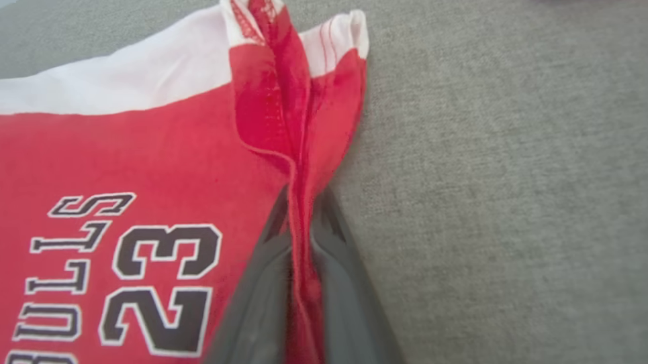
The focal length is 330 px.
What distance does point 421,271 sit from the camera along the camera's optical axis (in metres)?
0.092

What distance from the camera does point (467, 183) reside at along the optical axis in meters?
0.099

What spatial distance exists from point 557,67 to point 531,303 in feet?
0.255

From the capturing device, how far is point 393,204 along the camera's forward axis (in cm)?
10.2

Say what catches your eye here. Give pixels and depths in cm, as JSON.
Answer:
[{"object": "red cloth", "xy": [21, 184], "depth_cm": 11.9}]

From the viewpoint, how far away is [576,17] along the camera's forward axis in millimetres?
117

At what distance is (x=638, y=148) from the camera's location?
0.093 m

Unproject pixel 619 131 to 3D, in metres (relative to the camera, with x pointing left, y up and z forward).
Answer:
(-0.087, 0.015, 0.097)

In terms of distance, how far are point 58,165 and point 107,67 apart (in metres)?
0.049

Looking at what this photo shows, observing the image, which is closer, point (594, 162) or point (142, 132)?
point (594, 162)

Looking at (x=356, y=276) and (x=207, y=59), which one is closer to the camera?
(x=356, y=276)

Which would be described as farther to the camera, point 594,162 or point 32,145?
point 32,145

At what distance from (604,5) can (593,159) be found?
0.212ft

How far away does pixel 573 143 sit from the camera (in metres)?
0.098

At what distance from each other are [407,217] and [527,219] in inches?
1.26

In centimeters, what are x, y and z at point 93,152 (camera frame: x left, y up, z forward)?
(8.7, 1.1, 12.2)

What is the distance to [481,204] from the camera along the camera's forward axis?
0.316 ft

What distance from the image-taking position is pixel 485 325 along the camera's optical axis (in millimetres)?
84
